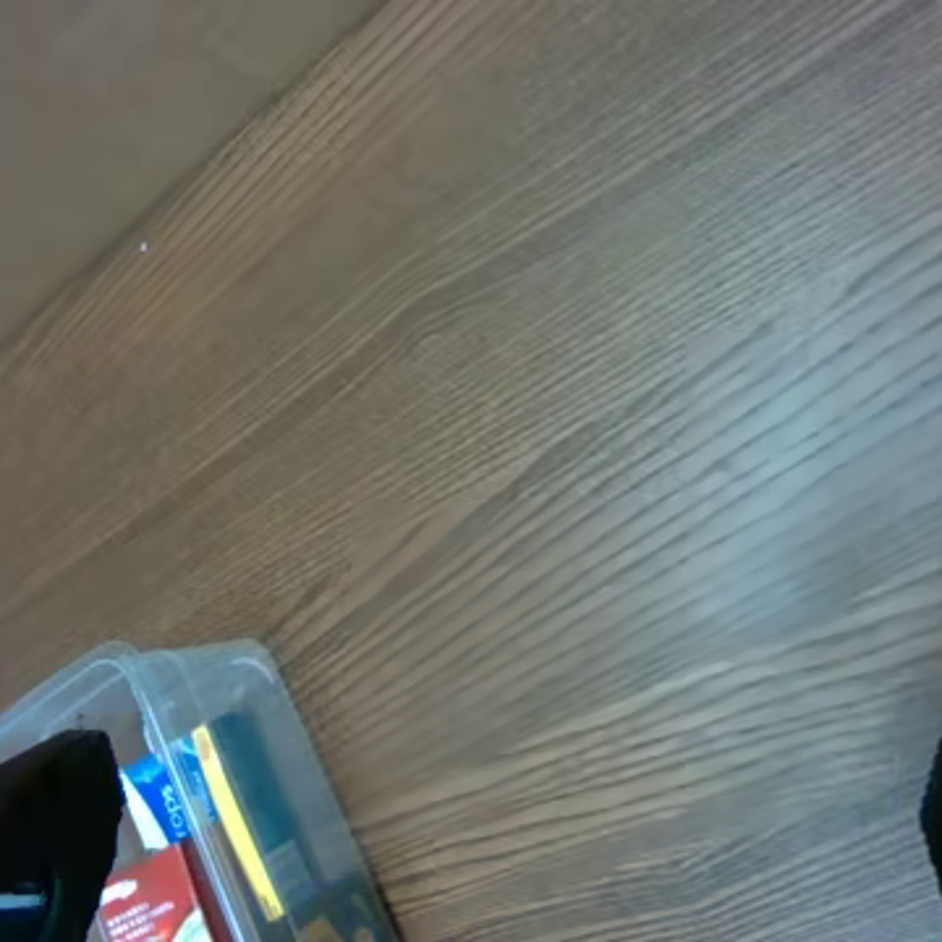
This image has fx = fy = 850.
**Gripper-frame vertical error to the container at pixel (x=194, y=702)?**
20.5 cm down

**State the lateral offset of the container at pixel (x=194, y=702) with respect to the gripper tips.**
15.6 cm to the left

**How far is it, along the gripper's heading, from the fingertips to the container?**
25.6 cm

